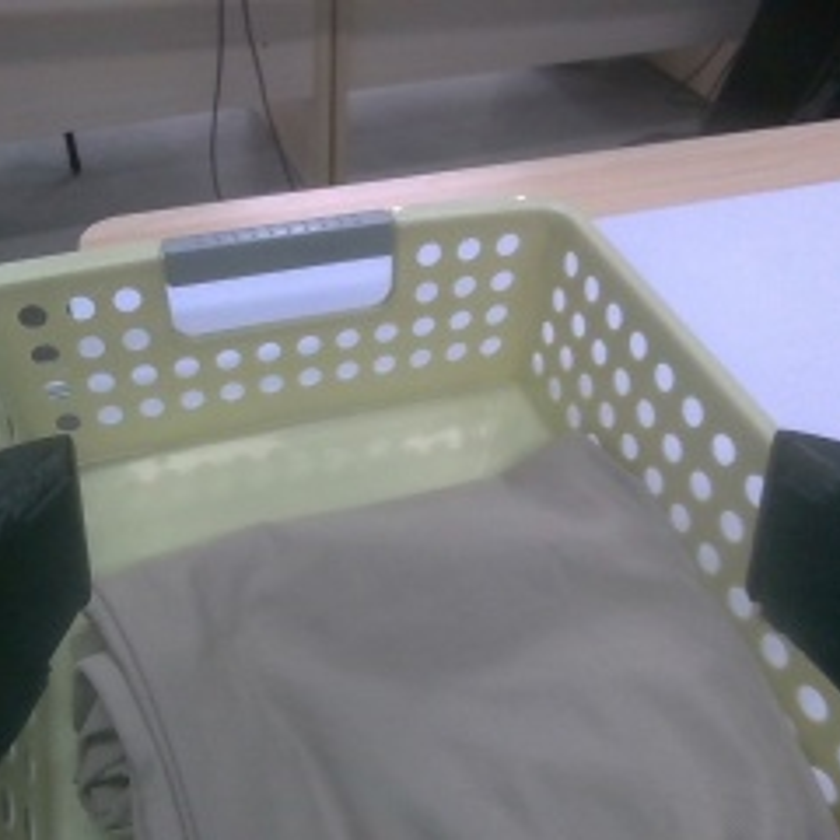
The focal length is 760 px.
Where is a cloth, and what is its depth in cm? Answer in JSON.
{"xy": [449, 663], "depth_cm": 20.6}
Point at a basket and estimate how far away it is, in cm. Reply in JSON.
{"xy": [264, 418], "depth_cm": 29.7}
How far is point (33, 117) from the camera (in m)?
1.300
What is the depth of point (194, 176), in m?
1.670
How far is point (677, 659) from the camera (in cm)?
20.1
